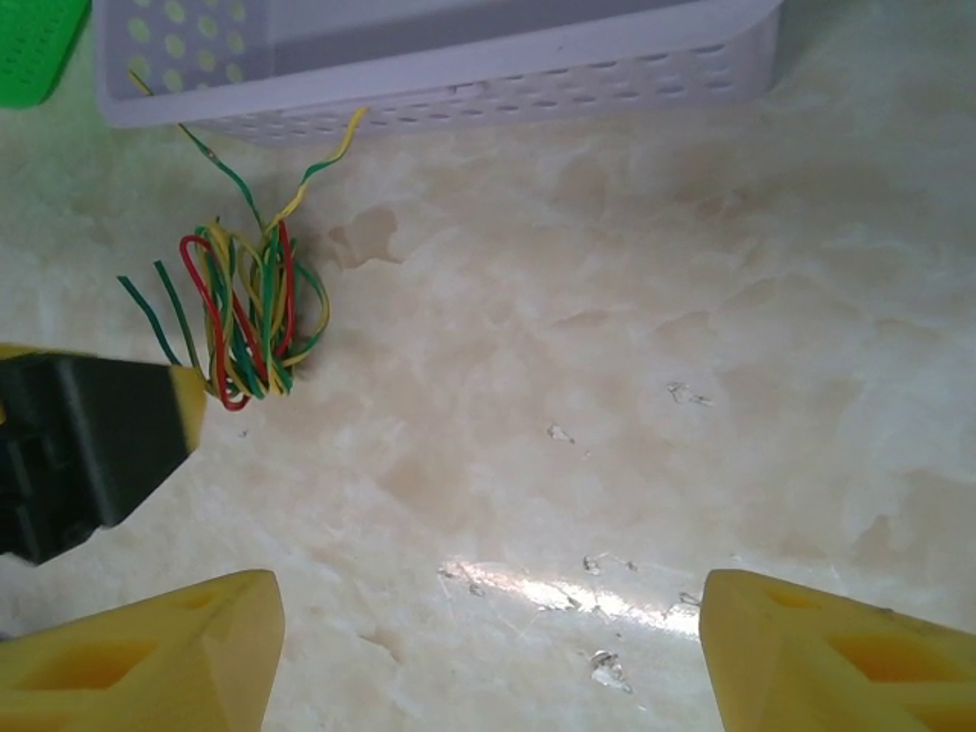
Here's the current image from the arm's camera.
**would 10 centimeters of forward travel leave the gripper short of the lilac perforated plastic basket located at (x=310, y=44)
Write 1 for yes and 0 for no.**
1

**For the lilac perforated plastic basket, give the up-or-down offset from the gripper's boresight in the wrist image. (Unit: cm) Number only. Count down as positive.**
-9.0

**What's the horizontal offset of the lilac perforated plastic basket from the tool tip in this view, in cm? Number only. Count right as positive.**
-8.6

